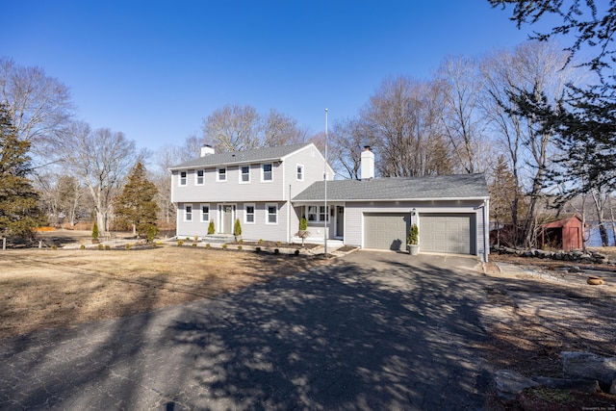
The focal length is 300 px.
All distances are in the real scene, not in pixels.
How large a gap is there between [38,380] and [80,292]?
4768mm

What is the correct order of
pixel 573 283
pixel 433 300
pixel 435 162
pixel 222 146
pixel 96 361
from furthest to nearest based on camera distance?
pixel 222 146 → pixel 435 162 → pixel 573 283 → pixel 433 300 → pixel 96 361

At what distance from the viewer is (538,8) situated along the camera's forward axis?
4.43 meters

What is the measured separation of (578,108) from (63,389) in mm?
7539

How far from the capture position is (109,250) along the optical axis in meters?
16.9

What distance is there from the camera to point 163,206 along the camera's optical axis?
43.7 m

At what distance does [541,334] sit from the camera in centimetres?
529

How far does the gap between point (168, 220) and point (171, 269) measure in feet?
114

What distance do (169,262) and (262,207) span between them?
8461 millimetres

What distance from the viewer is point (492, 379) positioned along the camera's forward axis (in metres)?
3.83

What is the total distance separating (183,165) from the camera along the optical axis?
23312 millimetres

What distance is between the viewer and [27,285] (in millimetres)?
8016

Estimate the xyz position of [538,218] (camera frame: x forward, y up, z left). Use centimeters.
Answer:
(1814, -75, -1381)

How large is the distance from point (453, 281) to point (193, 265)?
9523 mm

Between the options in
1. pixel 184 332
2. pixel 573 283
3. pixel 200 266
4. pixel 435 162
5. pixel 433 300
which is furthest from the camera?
pixel 435 162

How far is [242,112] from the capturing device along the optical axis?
35.7 m

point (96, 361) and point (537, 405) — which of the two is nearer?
point (537, 405)

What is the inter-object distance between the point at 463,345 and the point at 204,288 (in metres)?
6.55

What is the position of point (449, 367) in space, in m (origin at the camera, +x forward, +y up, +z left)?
(4.18, -2.23, -1.95)

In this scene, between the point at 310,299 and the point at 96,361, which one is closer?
the point at 96,361

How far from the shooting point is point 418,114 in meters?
27.0

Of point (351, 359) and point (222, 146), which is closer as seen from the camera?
point (351, 359)

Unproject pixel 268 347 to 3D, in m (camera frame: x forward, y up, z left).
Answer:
(4.74, -2.23, 0.63)
